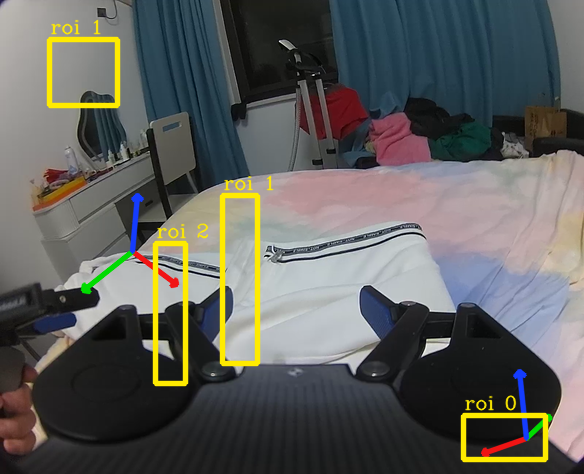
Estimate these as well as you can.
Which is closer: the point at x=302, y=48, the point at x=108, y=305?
The point at x=108, y=305
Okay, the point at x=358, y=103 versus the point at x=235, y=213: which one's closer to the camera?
The point at x=235, y=213
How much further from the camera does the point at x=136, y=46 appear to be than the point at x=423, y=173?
Approx. 0.94 meters
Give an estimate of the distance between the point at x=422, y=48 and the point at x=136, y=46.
Approx. 2.17 meters
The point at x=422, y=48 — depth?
Approx. 1.31 meters
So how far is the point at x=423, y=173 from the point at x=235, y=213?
Approx. 0.49 meters
